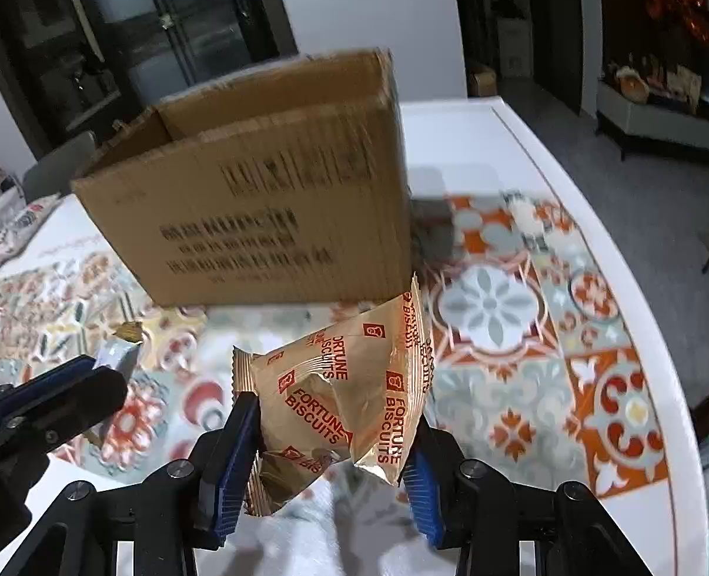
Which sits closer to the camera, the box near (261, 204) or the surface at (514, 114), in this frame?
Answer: It looks like the box near (261, 204) is nearer.
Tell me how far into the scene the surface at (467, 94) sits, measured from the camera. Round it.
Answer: I'd say 49 in.
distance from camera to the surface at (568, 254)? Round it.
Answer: The camera is 11 in from the surface at (568, 254).
